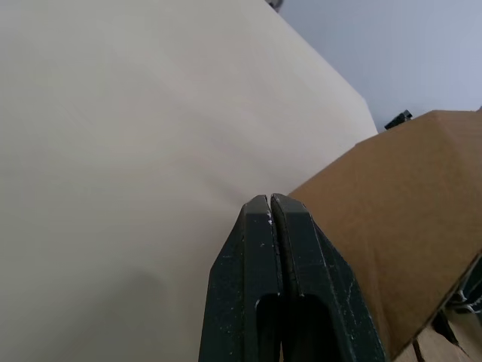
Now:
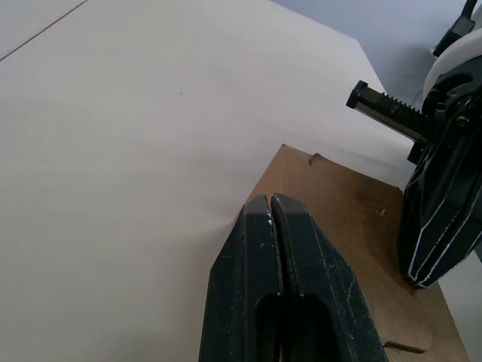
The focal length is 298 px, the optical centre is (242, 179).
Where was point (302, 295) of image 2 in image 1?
on the gripper
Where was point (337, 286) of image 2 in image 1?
on the gripper
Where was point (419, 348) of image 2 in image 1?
on the gripper
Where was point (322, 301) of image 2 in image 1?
on the gripper
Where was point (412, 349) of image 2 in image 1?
on the gripper
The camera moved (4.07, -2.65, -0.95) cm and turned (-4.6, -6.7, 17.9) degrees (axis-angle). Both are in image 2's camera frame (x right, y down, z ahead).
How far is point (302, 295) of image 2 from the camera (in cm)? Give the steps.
In image 1: it moves with the camera, so can't triangulate
Estimated depth ~ 5.6 cm
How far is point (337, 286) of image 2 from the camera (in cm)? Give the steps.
In image 1: it moves with the camera, so can't triangulate
Estimated depth ~ 6.0 cm
